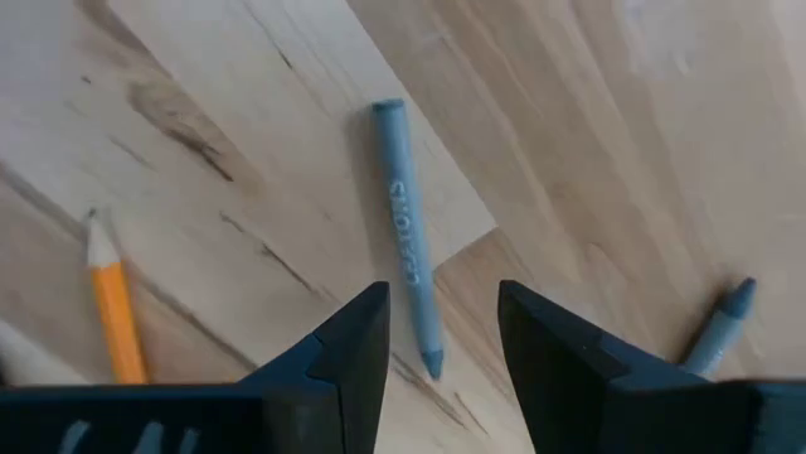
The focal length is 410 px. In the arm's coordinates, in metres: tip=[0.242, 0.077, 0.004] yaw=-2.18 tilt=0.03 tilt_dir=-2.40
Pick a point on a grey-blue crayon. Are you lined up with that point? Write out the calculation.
Grey-blue crayon: at (409, 233)
Spot straight below the gripper: (444, 271)
Gap right in the image: about -0.010 m
Gap up in the image: about 0.014 m
Image right, in the arm's axes = (cos(yaw), sin(yaw)) = (cos(-2.18), sin(-2.18)) = (-0.572, -0.820)
Image up, in the arm's axes = (-sin(yaw), cos(yaw)) = (0.820, -0.572)
Move = gap right * image right + gap up * image up = -0.010 * (-0.572, -0.820) + 0.014 * (0.820, -0.572) = (0.017, 0.000) m
New position = tip + move = (0.242, 0.077) + (0.017, 0.000) = (0.259, 0.077) m
Length of the move = sqrt(0.017^2 + 0.000^2) = 0.017 m
Lined up (within 0.02 m)? 0.017 < 0.02, so yes
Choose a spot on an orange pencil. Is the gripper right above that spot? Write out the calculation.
Orange pencil: at (115, 303)
Spot straight below the gripper: (444, 271)
Gap right in the image: about -0.093 m
Gap up in the image: about -0.004 m
Image right, in the arm's axes = (cos(yaw), sin(yaw)) = (cos(-2.18), sin(-2.18)) = (-0.572, -0.820)
Image up, in the arm's axes = (-sin(yaw), cos(yaw)) = (0.820, -0.572)
Move = gap right * image right + gap up * image up = -0.093 * (-0.572, -0.820) + (-0.004) * (0.820, -0.572) = (0.050, 0.079) m
New position = tip + move = (0.242, 0.077) + (0.050, 0.079) = (0.292, 0.156) m
Length of the move = sqrt(0.050^2 + 0.079^2) = 0.093 m
Lined up (within 0.02 m)? 0.093 >= 0.02, so no
